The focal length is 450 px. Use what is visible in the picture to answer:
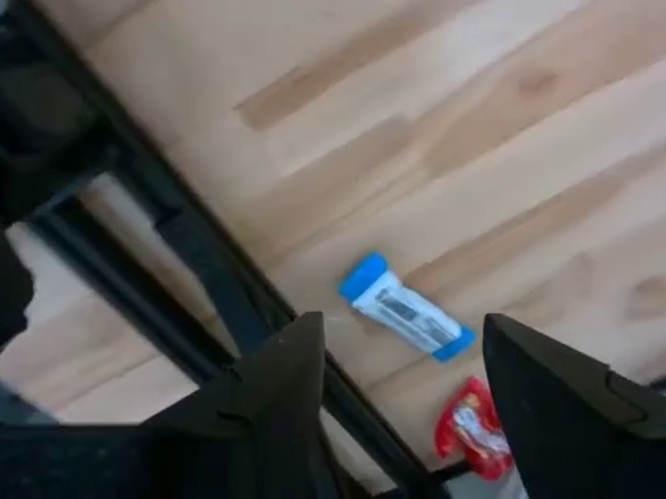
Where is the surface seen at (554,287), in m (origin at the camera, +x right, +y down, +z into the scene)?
(0.143, 0.025, 0.281)

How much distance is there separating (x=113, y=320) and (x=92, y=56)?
0.154 meters

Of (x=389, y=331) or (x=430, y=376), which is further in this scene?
(x=430, y=376)

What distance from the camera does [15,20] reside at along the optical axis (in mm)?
186

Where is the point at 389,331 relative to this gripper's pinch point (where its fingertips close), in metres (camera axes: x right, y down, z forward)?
(0.020, 0.035, 0.188)

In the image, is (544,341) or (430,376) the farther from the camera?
(430,376)

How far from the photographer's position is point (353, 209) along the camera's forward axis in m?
0.253

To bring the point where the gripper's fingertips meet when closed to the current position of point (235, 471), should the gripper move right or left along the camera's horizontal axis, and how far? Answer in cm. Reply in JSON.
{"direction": "left", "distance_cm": 2.9}

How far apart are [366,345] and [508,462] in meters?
0.146

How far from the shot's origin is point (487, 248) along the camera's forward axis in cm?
26.6

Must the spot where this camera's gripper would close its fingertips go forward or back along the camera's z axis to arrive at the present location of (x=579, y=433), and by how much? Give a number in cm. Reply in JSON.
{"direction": "back", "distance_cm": 4.4}

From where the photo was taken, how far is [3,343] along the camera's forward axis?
0.127 m

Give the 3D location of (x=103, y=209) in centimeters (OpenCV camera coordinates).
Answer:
(-12.3, -2.1, 25.0)

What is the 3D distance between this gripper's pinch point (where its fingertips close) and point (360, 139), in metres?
0.147

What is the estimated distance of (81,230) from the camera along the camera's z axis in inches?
9.41

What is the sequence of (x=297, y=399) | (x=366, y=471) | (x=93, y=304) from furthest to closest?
(x=366, y=471) > (x=93, y=304) > (x=297, y=399)

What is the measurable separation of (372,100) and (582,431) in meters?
0.190

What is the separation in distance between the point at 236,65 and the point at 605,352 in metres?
0.305

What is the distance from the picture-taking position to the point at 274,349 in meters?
0.083

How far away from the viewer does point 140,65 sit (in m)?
0.216

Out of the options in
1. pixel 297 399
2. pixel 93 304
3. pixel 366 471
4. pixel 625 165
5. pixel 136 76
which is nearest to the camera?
pixel 297 399

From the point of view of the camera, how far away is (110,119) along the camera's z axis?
0.683 feet

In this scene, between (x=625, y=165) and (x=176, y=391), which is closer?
(x=625, y=165)

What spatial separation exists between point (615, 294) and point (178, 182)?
27.8cm

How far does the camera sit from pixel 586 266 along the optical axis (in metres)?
0.273

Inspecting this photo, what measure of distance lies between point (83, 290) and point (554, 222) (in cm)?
28.2

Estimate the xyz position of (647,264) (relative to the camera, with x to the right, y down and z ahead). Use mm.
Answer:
(202, 9, 273)
